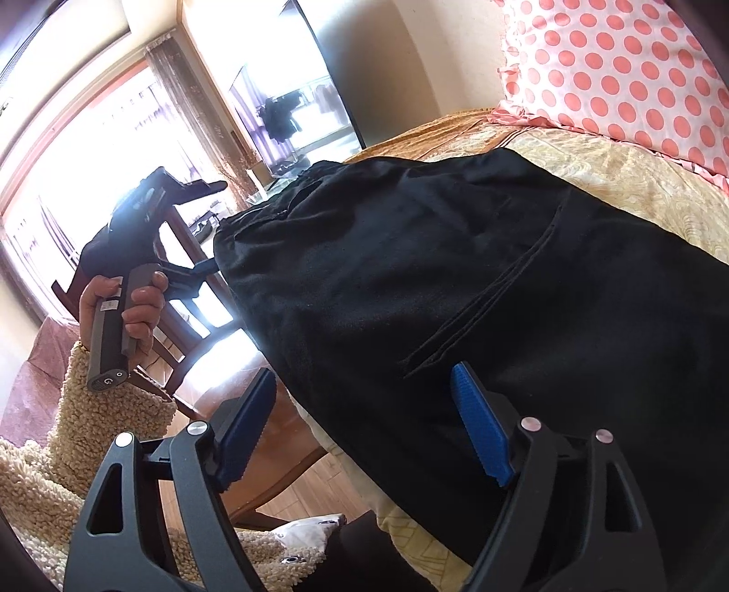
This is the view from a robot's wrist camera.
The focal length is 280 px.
Operator: For this image, is the camera closer to the spot at pixel (313, 138) or not, when compared with the spot at pixel (503, 288)?
Robot: no
Operator: Depth to the spot at pixel (297, 432), please. Measure in mm. Spell it out.
Robot: five hundred three millimetres
Operator: Could you check which is nearer to the camera, the spot at pixel (190, 219) or the spot at pixel (427, 274)?
Robot: the spot at pixel (427, 274)
